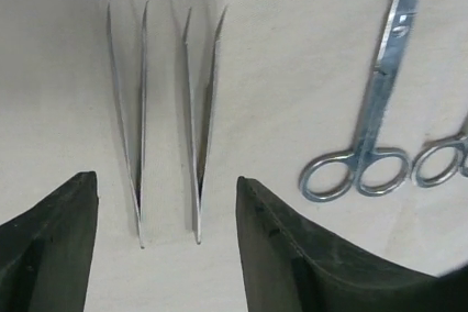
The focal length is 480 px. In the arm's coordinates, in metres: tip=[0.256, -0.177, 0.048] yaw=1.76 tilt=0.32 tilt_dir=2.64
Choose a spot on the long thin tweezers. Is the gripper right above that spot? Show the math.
Long thin tweezers: pixel (200, 135)
Spot straight below the gripper: (145, 118)
Offset right in the image ≈ 0.022 m
Offset up in the image ≈ -0.012 m
Image right, in the arm's axes = (cos(yaw), sin(yaw)) = (cos(1.76), sin(1.76)) = (-0.188, 0.982)
Image up, in the arm's axes = (-sin(yaw), cos(yaw)) = (-0.982, -0.188)
Move = offset right · image right + offset up · image up = 0.022 · (-0.188, 0.982) + (-0.012) · (-0.982, -0.188) = (0.008, 0.024) m
Goal = tip + move = (0.256, -0.177) + (0.008, 0.024) = (0.264, -0.153) m
Length of the move = √(0.008² + 0.024²) = 0.025 m
Lined up (within 0.02 m)? 0.025 ≥ 0.02, so no
